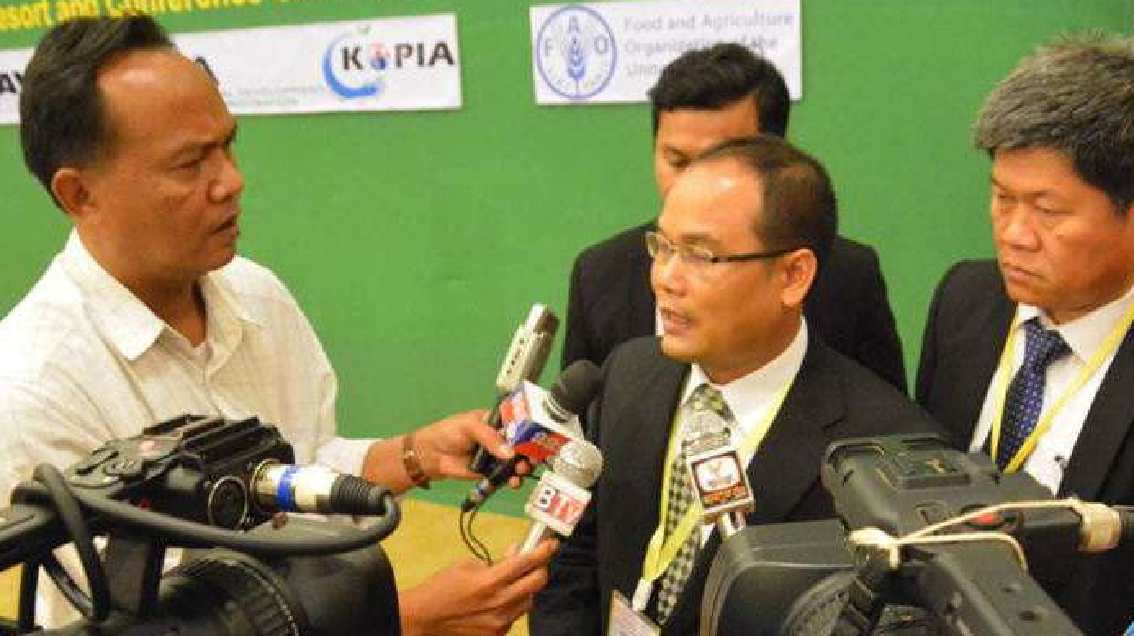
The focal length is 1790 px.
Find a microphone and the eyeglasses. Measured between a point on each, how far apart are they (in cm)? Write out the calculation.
Microphone: pixel (519, 368), depth ~ 211.2 cm
Eyeglasses: pixel (702, 255), depth ~ 212.9 cm
Offset in the image plane ~ 25.6 cm
Depth offset = 212.9 - 211.2 = 1.7 cm
Total distance = sqrt(offset in the image plane**2 + depth offset**2) = sqrt(25.6**2 + 1.7**2) = 25.7 cm
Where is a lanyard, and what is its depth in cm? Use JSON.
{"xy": [693, 514], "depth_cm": 203.8}
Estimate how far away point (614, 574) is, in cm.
218.7
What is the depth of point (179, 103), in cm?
205.8
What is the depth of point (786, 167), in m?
2.140
